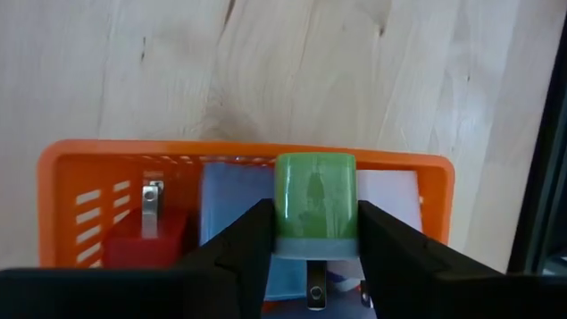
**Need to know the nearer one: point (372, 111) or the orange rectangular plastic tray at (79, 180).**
orange rectangular plastic tray at (79, 180)

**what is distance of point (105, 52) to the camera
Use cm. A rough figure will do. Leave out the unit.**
14

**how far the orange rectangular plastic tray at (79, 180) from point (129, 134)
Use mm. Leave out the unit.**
52

